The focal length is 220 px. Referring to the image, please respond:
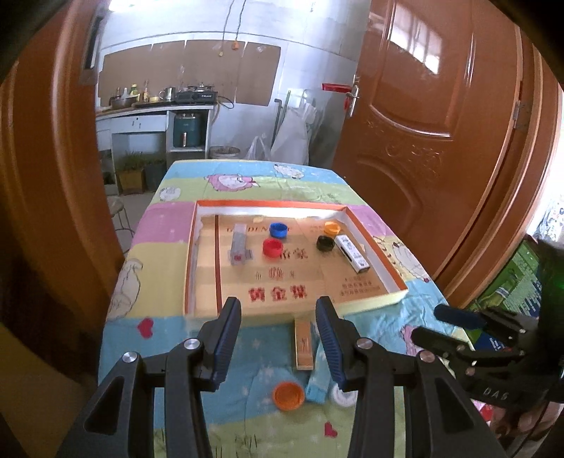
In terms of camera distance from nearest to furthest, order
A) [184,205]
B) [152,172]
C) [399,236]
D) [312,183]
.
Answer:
[184,205]
[312,183]
[399,236]
[152,172]

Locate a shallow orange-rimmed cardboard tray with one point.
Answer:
[374,247]

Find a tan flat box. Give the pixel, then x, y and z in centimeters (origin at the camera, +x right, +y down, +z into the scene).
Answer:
[304, 342], at (2.6, 10.1, 21.2)

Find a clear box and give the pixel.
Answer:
[240, 243]

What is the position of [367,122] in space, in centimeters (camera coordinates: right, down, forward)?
(40.6, -57.2, 82.5)

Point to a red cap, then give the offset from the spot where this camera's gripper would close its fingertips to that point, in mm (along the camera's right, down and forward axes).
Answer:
(272,247), offset (-11, -32, 196)

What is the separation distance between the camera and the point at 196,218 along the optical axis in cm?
33.6

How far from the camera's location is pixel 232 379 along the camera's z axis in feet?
0.592

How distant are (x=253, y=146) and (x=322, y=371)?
1333mm

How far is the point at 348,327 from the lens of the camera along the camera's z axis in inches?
3.54

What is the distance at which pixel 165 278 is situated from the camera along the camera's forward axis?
0.832ft

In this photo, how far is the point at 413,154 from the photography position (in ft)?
2.036

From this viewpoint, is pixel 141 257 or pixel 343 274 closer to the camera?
pixel 141 257

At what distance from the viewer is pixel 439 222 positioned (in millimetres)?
554

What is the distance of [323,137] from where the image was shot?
155.8 cm

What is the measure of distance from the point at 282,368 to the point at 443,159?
0.722m

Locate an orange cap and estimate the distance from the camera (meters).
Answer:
(331, 227), 0.403 meters

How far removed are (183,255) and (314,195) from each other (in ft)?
1.161

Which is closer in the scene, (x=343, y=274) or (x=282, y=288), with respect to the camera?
(x=282, y=288)

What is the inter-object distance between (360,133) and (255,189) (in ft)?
2.370

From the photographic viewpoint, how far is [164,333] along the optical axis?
0.648 feet

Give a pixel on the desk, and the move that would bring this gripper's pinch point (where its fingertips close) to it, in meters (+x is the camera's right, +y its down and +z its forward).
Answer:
[127,268], offset (-0.210, -0.004, 0.113)

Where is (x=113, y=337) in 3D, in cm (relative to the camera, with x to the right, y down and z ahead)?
(-18.5, 10.2, 17.1)
